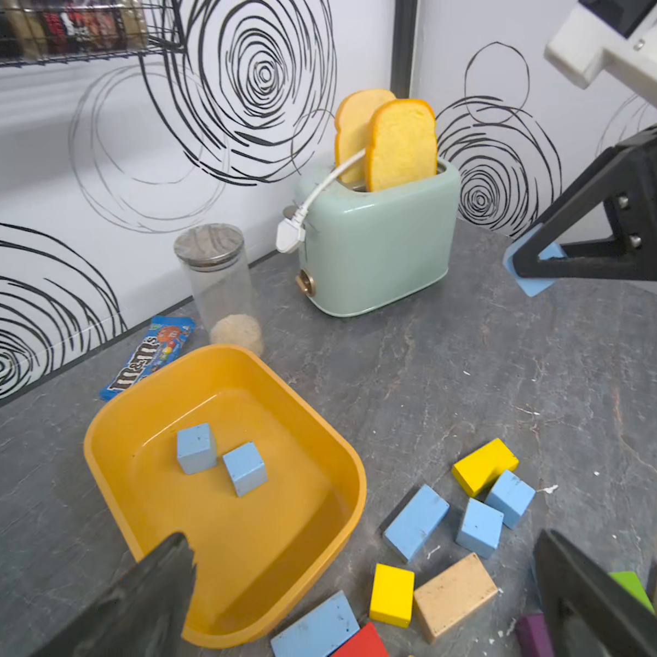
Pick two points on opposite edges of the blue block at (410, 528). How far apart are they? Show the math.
Physical size ≈ 5.9 cm
Opposite edges: (395, 548), (438, 495)
Size in pixels = √((438 − 395)² + (548 − 495)²) = 68 px
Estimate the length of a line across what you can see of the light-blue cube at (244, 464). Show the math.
Physical size ≈ 3.9 cm
Opposite edges: (237, 448), (255, 488)
Size in pixels = √((255 − 237)² + (488 − 448)²) = 44 px
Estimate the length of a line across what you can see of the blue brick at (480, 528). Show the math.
Physical size ≈ 3.2 cm
Opposite edges: (461, 523), (500, 535)
Size in pixels = √((500 − 461)² + (535 − 523)²) = 41 px
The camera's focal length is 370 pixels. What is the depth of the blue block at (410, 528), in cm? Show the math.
Depth = focal length × physical size ÷ size in pixels = 370 × 5.9 ÷ 68 = 32.1 cm
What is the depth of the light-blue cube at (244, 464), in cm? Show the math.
Depth = focal length × physical size ÷ size in pixels = 370 × 3.9 ÷ 44 = 32.8 cm
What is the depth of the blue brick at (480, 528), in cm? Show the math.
Depth = focal length × physical size ÷ size in pixels = 370 × 3.2 ÷ 41 = 28.9 cm
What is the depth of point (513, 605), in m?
0.297
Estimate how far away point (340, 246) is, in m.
0.442
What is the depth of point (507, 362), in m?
0.480
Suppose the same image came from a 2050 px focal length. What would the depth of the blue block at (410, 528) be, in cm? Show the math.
Depth = focal length × physical size ÷ size in pixels = 2050 × 5.9 ÷ 68 = 177.9 cm
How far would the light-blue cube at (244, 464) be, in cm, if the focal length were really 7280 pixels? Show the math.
Depth = focal length × physical size ÷ size in pixels = 7280 × 3.9 ÷ 44 = 645.3 cm
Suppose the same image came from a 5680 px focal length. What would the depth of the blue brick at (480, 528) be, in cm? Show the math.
Depth = focal length × physical size ÷ size in pixels = 5680 × 3.2 ÷ 41 = 443.3 cm
